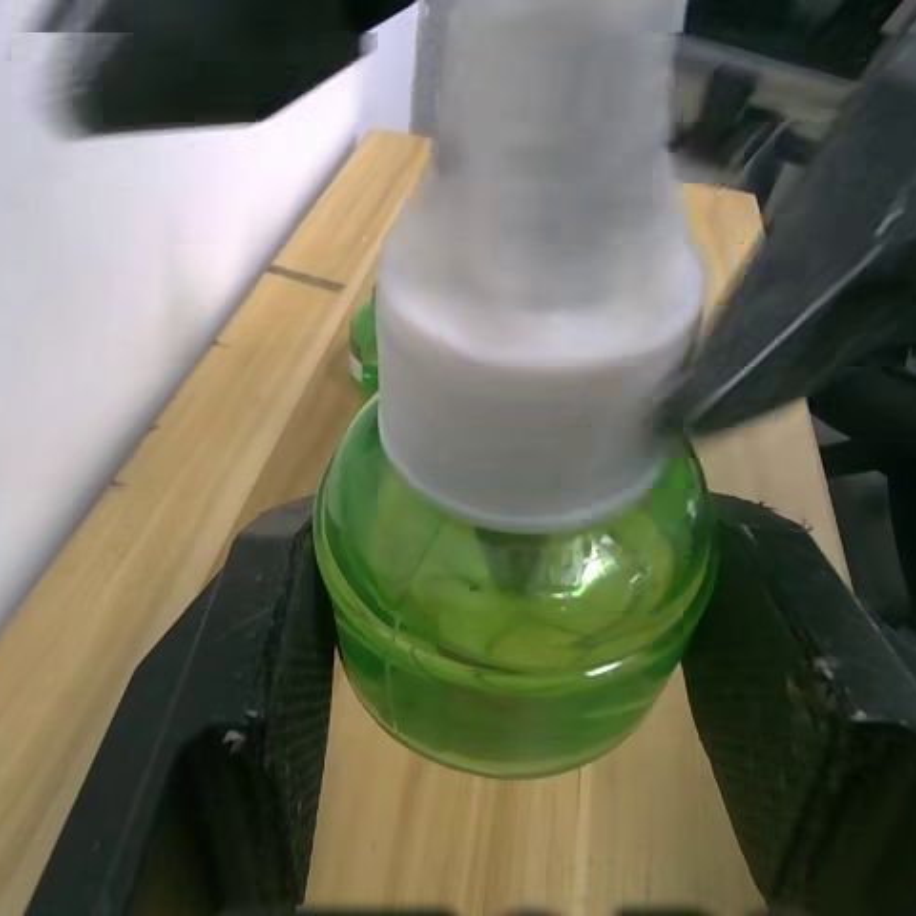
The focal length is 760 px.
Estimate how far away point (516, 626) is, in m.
0.065
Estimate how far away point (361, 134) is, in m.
0.563
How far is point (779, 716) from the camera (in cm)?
6.4
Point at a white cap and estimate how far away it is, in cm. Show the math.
Pixel: (542, 275)
Edges: (382, 266), (699, 266)
Size in the image = 699 − 382 = 317 px
Physical size ≈ 2.4 cm
Depth = focal length × physical size ÷ size in the image = 760 × 2.4 ÷ 317 = 5.8 cm
